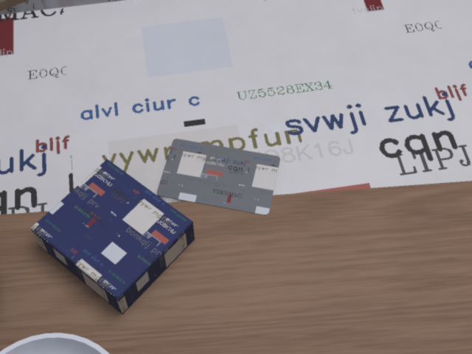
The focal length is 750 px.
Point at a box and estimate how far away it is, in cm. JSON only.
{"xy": [114, 234], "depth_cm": 51.6}
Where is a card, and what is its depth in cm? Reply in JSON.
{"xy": [219, 176], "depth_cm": 57.5}
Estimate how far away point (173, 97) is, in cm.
62.0
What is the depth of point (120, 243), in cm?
51.3
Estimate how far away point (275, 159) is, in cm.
58.3
